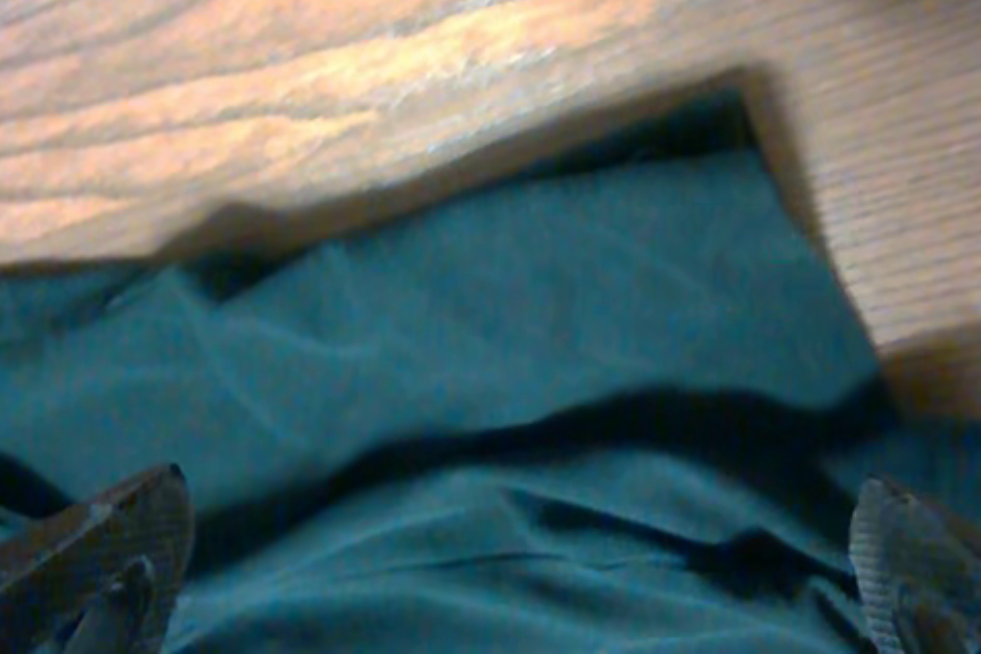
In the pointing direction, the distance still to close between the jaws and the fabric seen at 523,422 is 4.5 in.
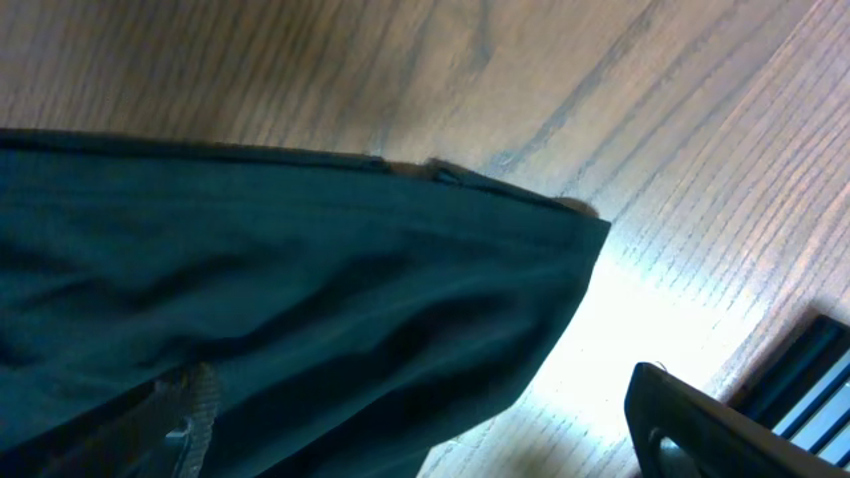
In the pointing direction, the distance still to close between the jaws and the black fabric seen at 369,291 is 3.4 in.
